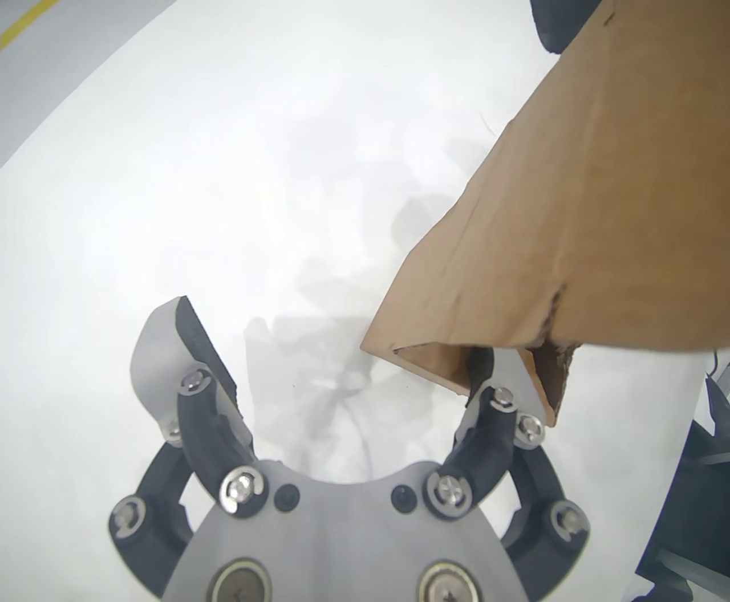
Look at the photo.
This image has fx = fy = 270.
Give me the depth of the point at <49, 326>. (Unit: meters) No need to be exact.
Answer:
0.17
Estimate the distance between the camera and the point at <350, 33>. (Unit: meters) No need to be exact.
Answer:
0.23
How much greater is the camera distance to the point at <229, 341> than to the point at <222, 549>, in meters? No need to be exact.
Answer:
0.13
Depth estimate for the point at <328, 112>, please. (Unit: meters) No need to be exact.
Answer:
0.21
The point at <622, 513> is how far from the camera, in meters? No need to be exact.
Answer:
0.19
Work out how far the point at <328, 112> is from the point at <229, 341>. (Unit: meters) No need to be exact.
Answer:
0.19
